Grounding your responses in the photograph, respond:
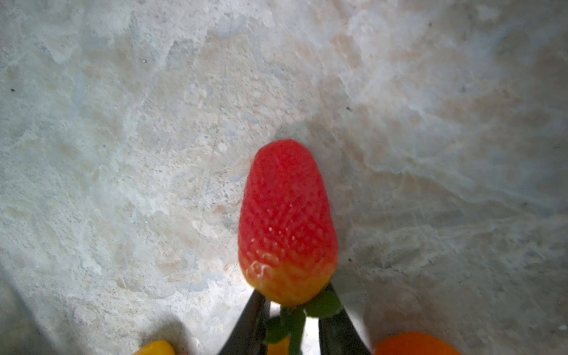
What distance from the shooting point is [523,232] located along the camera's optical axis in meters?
0.076

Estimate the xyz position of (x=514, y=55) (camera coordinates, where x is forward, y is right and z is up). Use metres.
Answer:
(0.073, 0.083, 0.041)

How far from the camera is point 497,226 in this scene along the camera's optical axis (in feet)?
0.254

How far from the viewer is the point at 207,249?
0.370ft

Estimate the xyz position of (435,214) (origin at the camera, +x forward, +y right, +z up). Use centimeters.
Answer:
(8.3, 6.1, -1.5)

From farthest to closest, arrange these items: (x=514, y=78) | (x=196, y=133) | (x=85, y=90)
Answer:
(x=85, y=90), (x=196, y=133), (x=514, y=78)

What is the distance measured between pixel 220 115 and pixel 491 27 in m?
0.119

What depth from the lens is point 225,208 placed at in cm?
10.8

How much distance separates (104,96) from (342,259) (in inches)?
6.64

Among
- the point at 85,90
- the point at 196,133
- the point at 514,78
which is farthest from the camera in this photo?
the point at 85,90

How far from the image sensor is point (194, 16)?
10.7 cm

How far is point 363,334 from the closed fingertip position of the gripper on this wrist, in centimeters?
3.9

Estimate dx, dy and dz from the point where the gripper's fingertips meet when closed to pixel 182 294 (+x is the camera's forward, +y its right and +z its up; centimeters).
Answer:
(2.4, -6.5, -1.6)

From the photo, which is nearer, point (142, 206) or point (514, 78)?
point (514, 78)

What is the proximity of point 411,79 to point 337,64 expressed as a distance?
0.031 metres

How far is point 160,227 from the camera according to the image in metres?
0.121

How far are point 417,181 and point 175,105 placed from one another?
0.128m

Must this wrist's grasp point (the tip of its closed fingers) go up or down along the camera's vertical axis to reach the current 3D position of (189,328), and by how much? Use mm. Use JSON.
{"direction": "down", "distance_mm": 35}

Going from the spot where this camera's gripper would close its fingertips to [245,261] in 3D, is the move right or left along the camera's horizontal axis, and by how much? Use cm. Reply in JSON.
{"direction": "left", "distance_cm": 1.7}

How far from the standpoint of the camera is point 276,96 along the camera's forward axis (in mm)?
98

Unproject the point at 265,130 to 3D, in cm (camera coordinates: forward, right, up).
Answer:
(10.0, -1.2, 2.1)

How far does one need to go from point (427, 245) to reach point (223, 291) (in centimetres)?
10.4

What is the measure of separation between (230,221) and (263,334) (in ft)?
0.166

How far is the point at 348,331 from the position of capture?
0.064 m

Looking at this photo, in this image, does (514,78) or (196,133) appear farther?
(196,133)

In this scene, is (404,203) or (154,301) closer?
(404,203)

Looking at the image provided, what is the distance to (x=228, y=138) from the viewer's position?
105 mm
